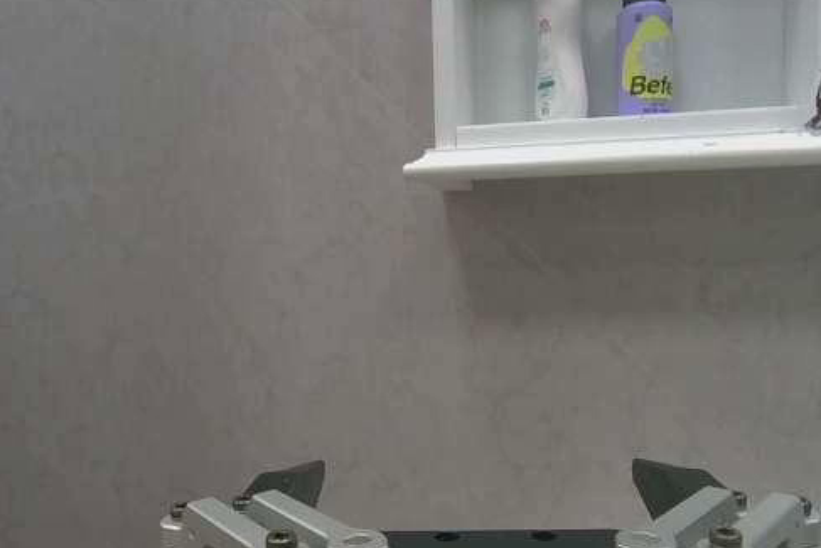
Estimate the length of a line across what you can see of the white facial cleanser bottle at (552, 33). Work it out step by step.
Physical span ≈ 3.5 cm
Edge pixels: (538, 33), (580, 33)
Span in pixels = 580 − 538 = 42 px
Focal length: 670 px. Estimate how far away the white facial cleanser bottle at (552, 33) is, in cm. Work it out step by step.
Depth = focal length × physical span / span in pixels = 670 × 3.5 / 42 = 55.8 cm
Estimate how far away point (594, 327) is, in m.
0.607
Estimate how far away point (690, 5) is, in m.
0.570
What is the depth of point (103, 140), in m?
0.717
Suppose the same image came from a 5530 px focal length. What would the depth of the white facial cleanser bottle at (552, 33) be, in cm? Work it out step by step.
Depth = focal length × physical span / span in pixels = 5530 × 3.5 / 42 = 460.8 cm
